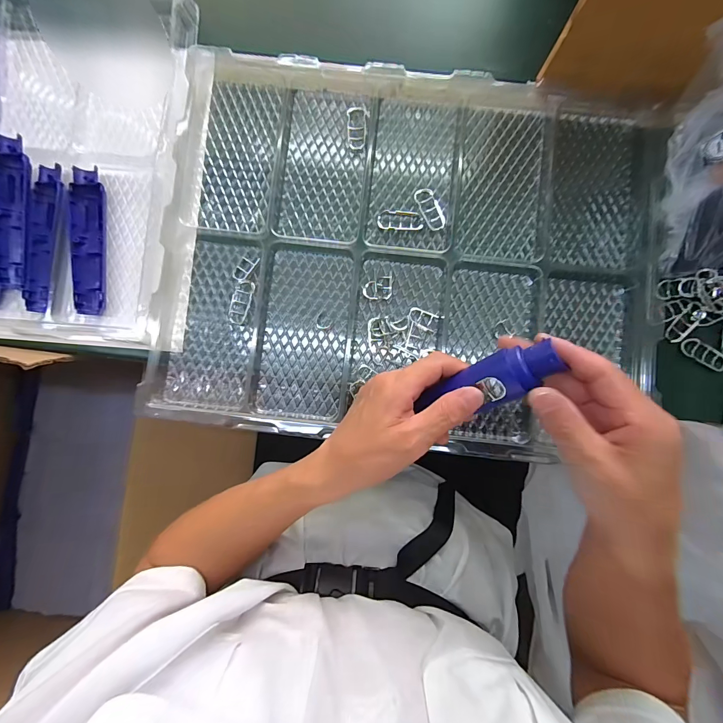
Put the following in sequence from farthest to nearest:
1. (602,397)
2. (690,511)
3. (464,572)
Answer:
1. (690,511)
2. (464,572)
3. (602,397)

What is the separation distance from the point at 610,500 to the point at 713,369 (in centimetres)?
31.1

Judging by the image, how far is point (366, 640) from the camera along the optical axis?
287 millimetres

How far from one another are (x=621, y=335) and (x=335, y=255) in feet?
1.12

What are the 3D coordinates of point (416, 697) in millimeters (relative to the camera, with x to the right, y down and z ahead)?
(40, 247, 257)

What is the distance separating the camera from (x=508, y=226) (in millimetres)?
414

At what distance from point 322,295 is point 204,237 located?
0.16m

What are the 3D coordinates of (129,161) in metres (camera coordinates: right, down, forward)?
(-0.281, -0.242, 0.422)

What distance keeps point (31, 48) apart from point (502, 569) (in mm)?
901

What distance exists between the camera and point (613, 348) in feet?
1.30

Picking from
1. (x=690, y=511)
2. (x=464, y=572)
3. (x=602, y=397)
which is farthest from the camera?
(x=690, y=511)

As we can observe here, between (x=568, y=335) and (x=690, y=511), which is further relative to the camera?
(x=690, y=511)

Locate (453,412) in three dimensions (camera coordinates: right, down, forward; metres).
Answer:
(0.068, 0.037, 0.257)

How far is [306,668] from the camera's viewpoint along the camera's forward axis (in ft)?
0.84

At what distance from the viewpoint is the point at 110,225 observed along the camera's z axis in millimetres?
413

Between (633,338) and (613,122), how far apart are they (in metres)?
0.27

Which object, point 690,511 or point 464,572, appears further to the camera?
point 690,511

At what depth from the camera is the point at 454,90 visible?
425mm

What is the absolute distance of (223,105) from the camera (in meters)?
0.43

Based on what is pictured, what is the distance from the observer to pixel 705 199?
1.264 ft

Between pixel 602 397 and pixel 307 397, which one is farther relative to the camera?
pixel 307 397

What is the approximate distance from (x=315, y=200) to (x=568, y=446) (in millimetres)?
368

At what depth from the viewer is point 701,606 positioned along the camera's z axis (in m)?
0.58
